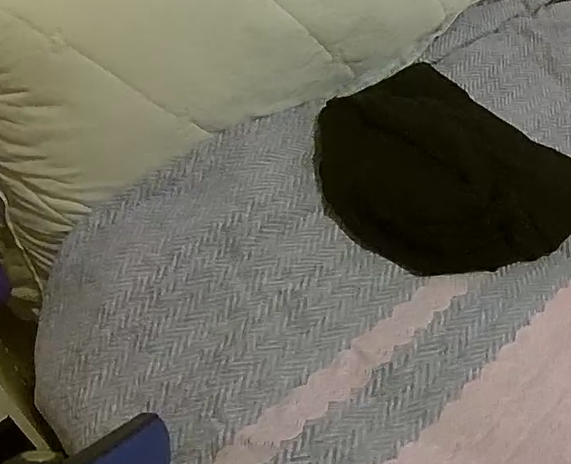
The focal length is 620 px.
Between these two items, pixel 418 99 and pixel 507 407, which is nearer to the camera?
pixel 507 407

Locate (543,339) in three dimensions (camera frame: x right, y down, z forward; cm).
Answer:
(21.6, 8.9, 48.5)

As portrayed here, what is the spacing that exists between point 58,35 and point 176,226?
210mm

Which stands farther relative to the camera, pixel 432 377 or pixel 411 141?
pixel 411 141

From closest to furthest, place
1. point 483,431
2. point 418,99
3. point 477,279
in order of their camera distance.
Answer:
point 483,431
point 477,279
point 418,99

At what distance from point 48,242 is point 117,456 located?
550 mm

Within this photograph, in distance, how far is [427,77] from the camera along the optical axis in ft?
2.378

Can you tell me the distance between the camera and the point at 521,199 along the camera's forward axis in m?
0.589

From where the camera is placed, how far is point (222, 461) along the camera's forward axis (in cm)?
41.4

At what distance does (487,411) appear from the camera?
432 millimetres

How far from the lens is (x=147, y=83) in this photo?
0.584 meters

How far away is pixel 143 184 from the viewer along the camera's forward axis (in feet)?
1.986

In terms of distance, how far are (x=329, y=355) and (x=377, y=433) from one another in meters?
0.076

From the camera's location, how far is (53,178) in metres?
0.577

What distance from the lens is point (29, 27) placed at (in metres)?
0.506

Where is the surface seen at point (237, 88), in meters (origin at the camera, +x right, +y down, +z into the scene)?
(-0.052, -0.151, 0.642)

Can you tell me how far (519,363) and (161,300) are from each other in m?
0.300

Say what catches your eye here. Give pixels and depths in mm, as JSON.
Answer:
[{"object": "white quilted bolster", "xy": [241, 0], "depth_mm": 615}, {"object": "black garment", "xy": [450, 179], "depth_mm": 594}]
